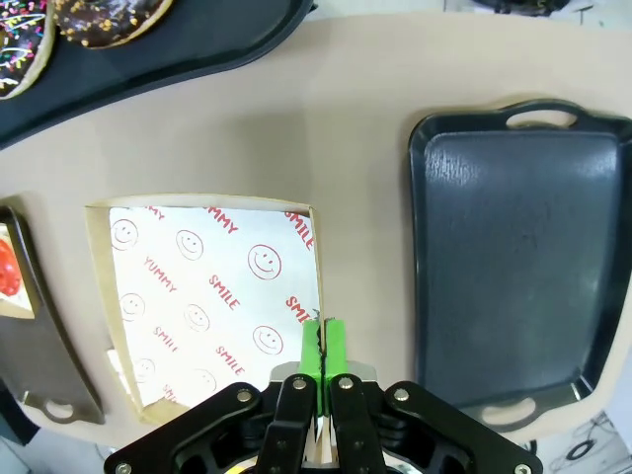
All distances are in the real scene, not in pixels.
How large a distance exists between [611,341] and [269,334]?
0.463m

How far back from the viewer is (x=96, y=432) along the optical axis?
0.525 m

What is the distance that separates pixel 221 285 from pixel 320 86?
223mm

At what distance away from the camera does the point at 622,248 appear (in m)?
0.319

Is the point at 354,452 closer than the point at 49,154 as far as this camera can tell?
Yes

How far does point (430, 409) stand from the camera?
9.2 cm

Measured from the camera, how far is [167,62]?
297 mm

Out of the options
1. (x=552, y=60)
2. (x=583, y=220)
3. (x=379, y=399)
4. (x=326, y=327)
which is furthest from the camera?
(x=583, y=220)

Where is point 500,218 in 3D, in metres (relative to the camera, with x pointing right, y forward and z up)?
(0.186, 0.332, 0.028)

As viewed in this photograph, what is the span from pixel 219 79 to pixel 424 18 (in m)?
0.202

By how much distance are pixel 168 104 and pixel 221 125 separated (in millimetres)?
63

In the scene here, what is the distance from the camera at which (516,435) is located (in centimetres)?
44.9

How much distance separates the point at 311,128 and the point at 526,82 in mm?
221

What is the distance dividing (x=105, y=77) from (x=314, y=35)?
0.733ft

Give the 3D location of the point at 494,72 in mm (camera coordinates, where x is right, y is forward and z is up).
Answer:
(170, 286, 166)

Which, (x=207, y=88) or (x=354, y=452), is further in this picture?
(x=207, y=88)

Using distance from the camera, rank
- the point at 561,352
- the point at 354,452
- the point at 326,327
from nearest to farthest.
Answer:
the point at 354,452 → the point at 326,327 → the point at 561,352

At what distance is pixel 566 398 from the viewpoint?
1.307 ft

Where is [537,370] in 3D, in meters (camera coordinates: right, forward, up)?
(0.296, 0.397, -0.167)

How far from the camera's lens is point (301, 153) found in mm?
329

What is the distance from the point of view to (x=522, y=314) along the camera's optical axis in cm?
36.7

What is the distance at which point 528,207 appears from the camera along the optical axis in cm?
32.5

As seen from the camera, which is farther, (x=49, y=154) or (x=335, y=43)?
(x=49, y=154)
